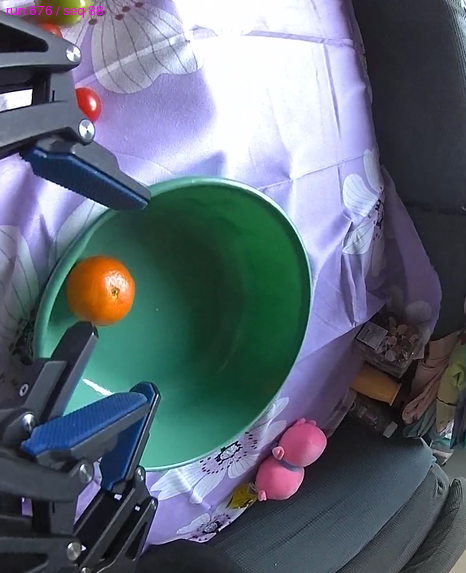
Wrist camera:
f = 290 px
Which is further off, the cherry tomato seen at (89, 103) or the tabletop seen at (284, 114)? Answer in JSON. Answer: {"answer": "tabletop"}
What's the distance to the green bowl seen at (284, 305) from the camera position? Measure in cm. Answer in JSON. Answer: {"answer_cm": 24.8}
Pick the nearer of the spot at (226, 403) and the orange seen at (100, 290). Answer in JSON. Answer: {"answer": "orange seen at (100, 290)"}
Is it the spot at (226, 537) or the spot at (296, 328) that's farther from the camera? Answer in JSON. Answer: {"answer": "spot at (226, 537)"}
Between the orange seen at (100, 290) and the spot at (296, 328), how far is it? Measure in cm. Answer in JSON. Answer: {"answer_cm": 16.0}
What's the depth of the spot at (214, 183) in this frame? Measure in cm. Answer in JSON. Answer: {"answer_cm": 14.8}
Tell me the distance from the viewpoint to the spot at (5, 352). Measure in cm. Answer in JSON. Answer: {"answer_cm": 13.4}
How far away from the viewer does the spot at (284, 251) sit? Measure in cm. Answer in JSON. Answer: {"answer_cm": 22.3}
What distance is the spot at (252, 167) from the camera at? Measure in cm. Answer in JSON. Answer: {"answer_cm": 24.8}
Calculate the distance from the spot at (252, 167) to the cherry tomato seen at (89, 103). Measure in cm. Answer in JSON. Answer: {"answer_cm": 15.2}
